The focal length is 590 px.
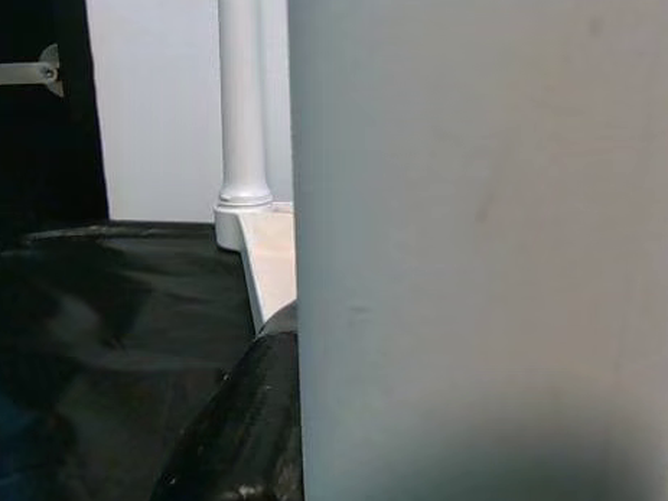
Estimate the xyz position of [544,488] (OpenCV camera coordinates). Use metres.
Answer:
(0.020, 0.023, 0.056)

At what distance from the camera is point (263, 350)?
0.250 ft

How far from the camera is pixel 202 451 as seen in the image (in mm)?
62

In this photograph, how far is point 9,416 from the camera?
13.48 inches

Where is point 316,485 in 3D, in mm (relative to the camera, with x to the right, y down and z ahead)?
(-2, 24, 61)

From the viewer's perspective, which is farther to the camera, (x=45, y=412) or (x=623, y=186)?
(x=45, y=412)

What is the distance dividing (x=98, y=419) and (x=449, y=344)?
332 millimetres

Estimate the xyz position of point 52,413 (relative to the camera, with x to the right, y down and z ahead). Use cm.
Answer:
(-15.8, 9.2, 34.7)

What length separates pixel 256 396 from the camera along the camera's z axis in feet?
0.224

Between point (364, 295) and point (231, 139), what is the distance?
565mm

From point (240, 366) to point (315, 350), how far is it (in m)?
0.019

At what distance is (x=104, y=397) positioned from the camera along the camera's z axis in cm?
36.4

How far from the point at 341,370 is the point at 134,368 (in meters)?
0.371

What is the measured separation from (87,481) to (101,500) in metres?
0.017

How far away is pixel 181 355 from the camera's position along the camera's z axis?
1.375ft

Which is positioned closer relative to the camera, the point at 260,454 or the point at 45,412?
the point at 260,454

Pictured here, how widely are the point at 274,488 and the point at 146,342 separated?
404mm

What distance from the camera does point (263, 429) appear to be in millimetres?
64

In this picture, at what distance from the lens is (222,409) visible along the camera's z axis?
2.65 inches

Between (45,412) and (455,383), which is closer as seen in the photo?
(455,383)

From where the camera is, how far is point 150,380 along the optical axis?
0.384 m
